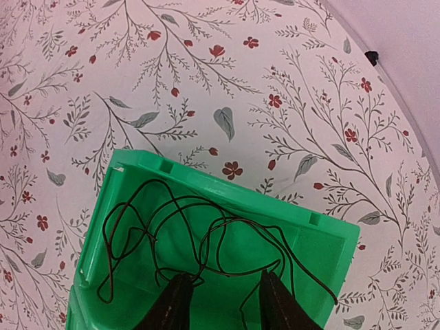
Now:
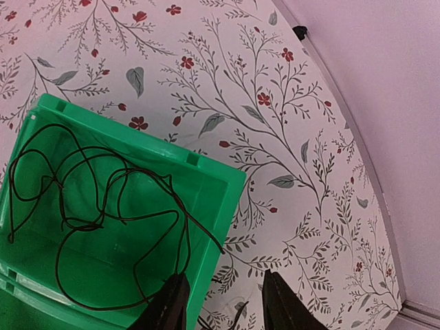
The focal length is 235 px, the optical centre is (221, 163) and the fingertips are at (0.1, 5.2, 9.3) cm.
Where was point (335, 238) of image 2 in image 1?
[413, 269]
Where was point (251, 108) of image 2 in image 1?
[340, 147]
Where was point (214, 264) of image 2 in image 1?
[328, 315]
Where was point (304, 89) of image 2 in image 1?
[384, 120]
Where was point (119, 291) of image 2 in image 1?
out of view
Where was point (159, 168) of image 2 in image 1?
[261, 219]
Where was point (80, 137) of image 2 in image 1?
[174, 189]
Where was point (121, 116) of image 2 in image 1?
[213, 162]
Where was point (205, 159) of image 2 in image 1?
[326, 217]
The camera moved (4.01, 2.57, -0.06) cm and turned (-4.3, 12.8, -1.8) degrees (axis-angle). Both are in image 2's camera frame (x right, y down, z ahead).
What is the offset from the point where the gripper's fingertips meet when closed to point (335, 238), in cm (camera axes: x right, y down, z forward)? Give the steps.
Same point in image 1: (413, 269)
Lens distortion: too large to triangulate
Estimated depth ≈ 25.6 cm
Right of the camera ≈ 14.2 cm
Down from the camera ≈ 9.3 cm
From the fingertips = (right, down, depth) - fingertips = (14.2, 9.3, 25.6) - (0.1, 5.2, 9.3) = (14.1, 4.1, 16.3) cm
If I closed now, would that point be between the fingertips? no
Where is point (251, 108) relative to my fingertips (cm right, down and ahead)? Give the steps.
Same point in image 1: (340, 147)
Lens distortion: too large to triangulate
Estimated depth ≈ 23.8 cm
Right of the camera = (x - centre x) · depth / focal length = (251 - 221) · 23.8 / 235 = 3.0 cm
Down from the camera = (y - centre y) · depth / focal length = (108 - 163) · 23.8 / 235 = -5.6 cm
From the fingertips = (right, down, depth) - fingertips = (3.0, -5.6, 23.8) - (0.1, 5.2, 9.3) = (2.9, -10.8, 14.5) cm
If I closed now, would that point be between the fingertips? no
